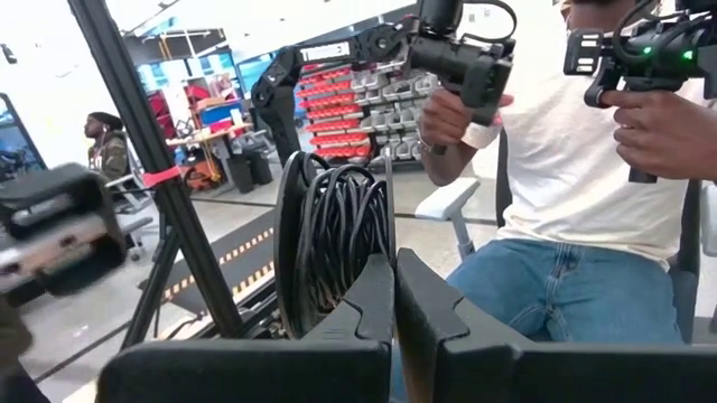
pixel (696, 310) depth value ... 32.2 inches
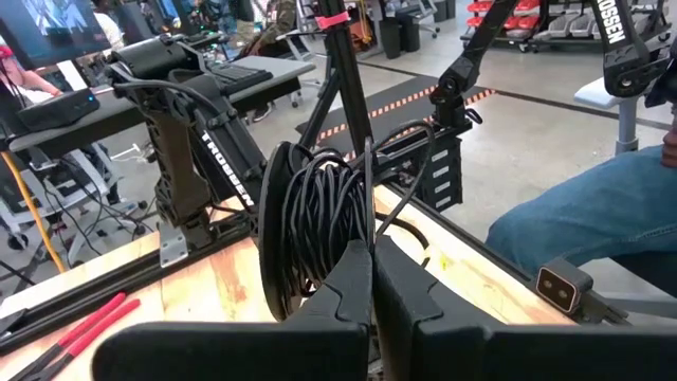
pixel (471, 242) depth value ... 20.8 inches
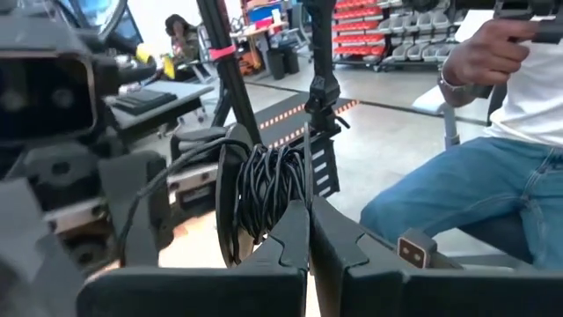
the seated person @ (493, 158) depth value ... 29.2 inches
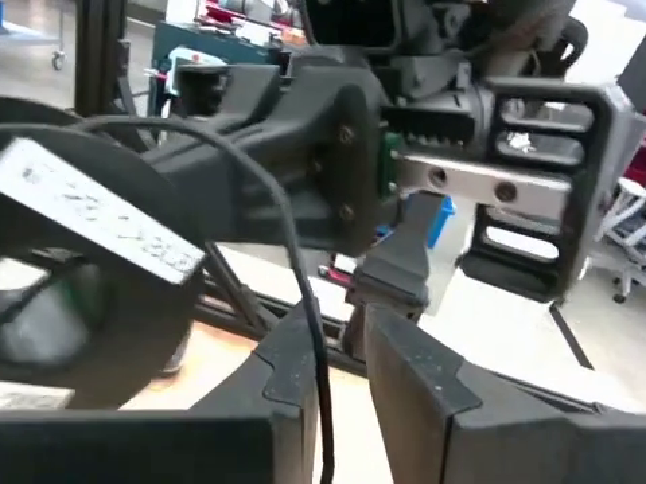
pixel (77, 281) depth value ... 3.2 inches
